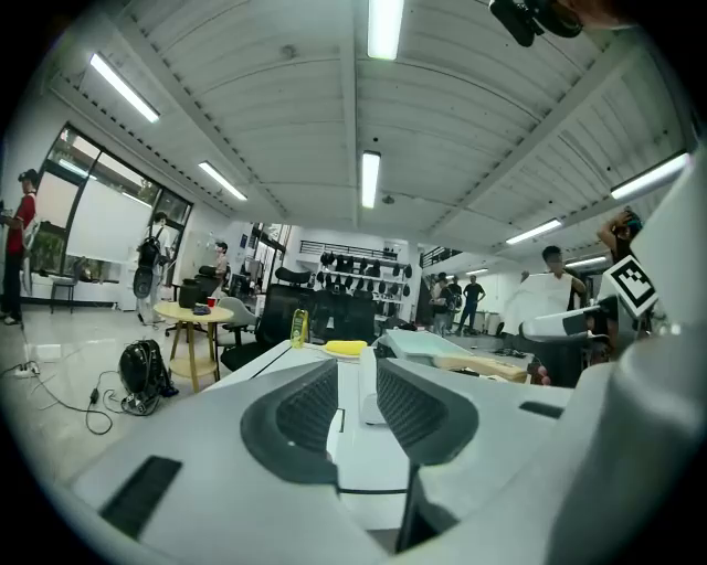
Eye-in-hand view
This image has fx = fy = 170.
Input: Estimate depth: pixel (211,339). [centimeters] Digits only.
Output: 112.7
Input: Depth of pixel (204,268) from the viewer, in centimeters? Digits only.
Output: 209.8
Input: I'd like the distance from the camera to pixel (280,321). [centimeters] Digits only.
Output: 134.4
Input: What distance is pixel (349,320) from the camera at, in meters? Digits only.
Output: 2.377
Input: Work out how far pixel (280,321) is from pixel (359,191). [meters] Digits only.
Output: 2.354
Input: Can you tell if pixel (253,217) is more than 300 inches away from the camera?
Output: no
